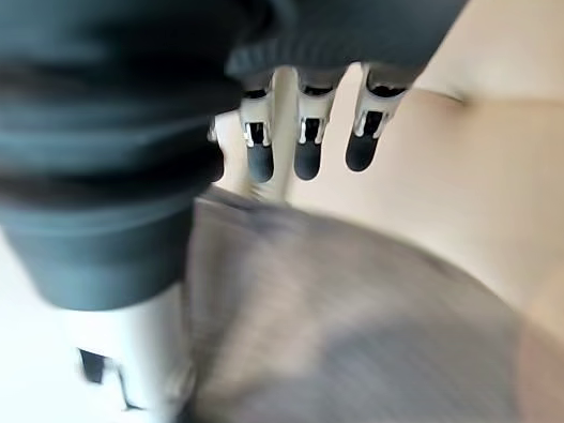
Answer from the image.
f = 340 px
Need to know the nearer one: the point at 314,44 or the point at 317,140. Return JSON. -> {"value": "point at 314,44"}
Depth estimate for the point at 5,75, please. Use cm. Return JSON. -> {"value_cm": 4.6}
Compute the depth of the point at 73,317 in camera coordinates. Use cm. Return JSON. -> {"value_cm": 6.6}
Give the 3D distance separating the point at 314,44 and the point at 317,140. Use cm. Return JSON. -> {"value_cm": 9.9}
Camera distance of the point at 156,39 in cm? Return JSON. -> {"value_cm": 5.0}
